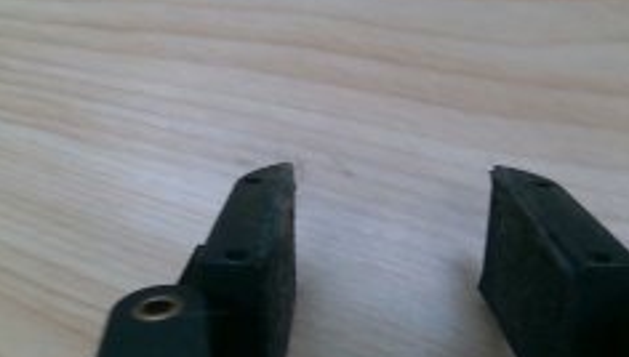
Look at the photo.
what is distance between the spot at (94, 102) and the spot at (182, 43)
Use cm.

2.6 centimetres

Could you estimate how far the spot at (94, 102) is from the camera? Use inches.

5.4 inches

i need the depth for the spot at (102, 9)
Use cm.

15.4 centimetres

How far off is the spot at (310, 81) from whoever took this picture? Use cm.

13.8 centimetres

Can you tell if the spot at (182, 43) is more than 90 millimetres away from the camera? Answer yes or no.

yes

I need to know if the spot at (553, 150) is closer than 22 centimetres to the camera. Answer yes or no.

yes

